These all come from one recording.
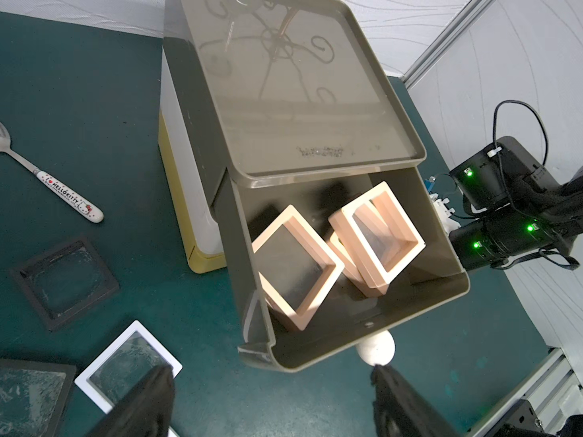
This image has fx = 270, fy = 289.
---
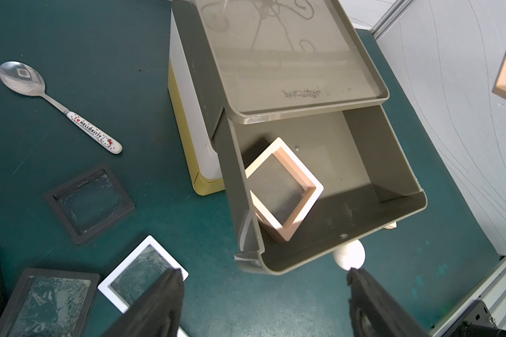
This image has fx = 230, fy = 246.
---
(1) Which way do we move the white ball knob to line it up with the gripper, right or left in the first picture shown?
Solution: left
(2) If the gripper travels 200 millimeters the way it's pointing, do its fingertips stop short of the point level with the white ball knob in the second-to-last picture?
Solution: no
